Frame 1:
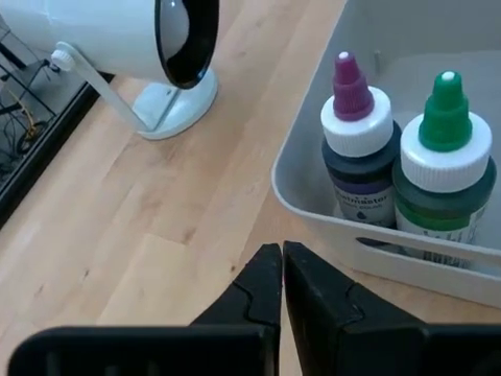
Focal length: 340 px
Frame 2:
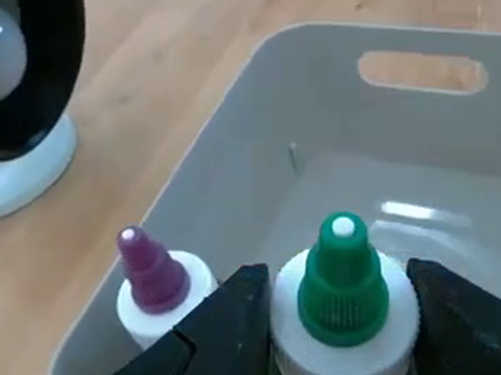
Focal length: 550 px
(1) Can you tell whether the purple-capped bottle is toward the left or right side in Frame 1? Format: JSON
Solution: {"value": "right"}
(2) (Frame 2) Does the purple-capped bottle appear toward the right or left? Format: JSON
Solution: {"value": "left"}
